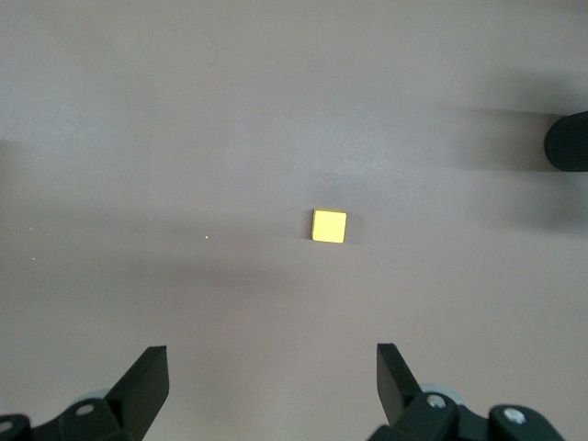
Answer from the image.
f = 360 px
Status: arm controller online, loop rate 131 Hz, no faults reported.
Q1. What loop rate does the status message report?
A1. 131 Hz

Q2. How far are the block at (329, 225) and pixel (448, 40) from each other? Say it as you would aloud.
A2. Thirty-seven centimetres

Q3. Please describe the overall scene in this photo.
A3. A small yellow block rests near the middle of a smooth grey surface. Two black gripper fingers reach in from the bottom edge, one on the left and one on the right. A dark, rounded object is partly visible at the right edge.

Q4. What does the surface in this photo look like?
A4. It is a plain, smooth grey surface with a slight sheen.

